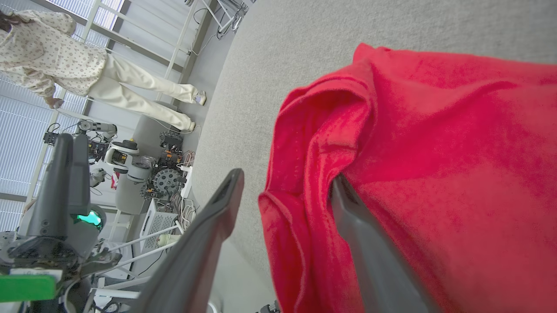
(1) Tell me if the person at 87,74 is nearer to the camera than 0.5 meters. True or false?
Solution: false
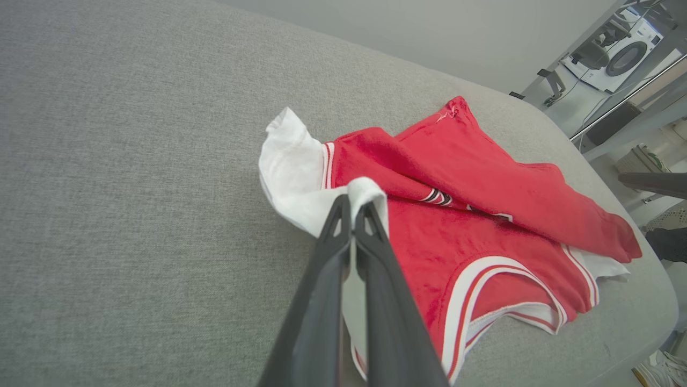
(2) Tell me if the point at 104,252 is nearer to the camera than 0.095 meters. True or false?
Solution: false
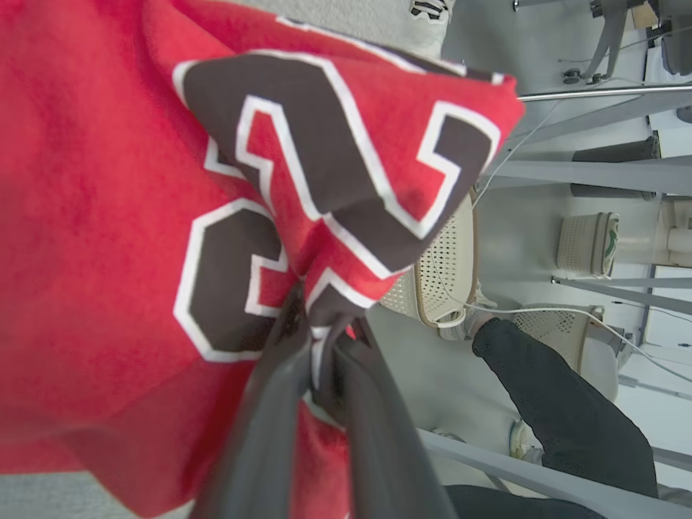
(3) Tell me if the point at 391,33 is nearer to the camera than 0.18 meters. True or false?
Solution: false
